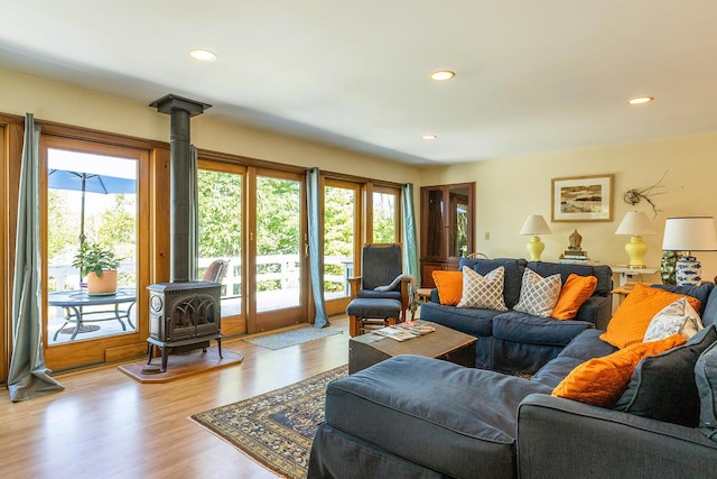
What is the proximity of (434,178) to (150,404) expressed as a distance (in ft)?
17.6

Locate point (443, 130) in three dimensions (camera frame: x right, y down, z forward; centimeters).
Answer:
(94, -121, 454)

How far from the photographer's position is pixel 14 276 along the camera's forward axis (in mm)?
3045

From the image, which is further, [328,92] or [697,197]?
[697,197]

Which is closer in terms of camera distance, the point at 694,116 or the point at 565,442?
the point at 565,442

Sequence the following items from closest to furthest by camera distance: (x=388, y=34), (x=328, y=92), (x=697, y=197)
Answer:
(x=388, y=34)
(x=328, y=92)
(x=697, y=197)

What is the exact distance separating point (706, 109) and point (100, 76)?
16.8 ft

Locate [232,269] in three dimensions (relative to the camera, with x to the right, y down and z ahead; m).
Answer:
(-1.40, 0.34, 4.54)

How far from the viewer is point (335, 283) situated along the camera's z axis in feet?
19.0

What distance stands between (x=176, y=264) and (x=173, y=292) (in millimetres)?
337

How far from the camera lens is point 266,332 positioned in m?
4.76

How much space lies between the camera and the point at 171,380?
10.4 ft

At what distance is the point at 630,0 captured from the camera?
1.98 metres

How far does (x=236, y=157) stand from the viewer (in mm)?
4441

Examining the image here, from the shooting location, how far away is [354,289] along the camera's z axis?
466 centimetres

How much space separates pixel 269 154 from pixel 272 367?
2464 mm

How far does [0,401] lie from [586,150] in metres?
6.42

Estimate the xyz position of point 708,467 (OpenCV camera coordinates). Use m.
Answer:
(0.90, 0.58, 1.05)

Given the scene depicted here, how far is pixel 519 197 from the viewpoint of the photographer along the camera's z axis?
592 cm

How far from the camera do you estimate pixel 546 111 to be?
3795mm

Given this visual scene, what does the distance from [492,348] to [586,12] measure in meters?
2.48

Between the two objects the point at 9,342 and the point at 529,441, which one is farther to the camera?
the point at 9,342

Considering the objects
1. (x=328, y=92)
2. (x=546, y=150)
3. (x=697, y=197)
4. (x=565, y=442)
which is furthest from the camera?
(x=546, y=150)
